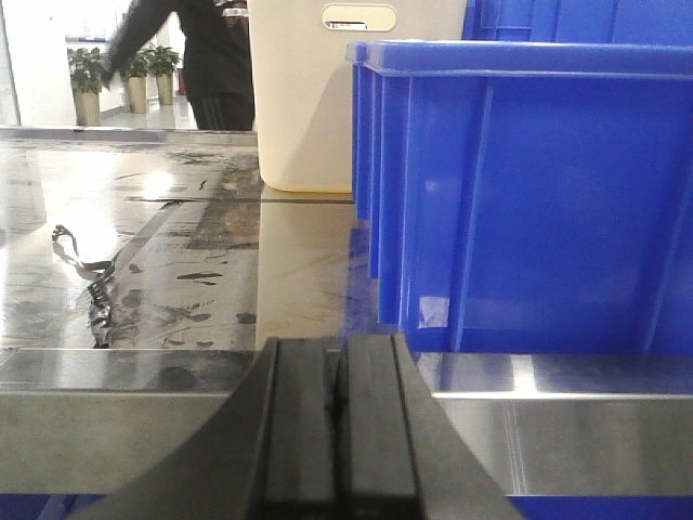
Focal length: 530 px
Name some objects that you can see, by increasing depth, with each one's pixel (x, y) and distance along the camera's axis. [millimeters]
blue plastic bin: [535, 197], 260 mm
beige plastic bin: [302, 77], 581 mm

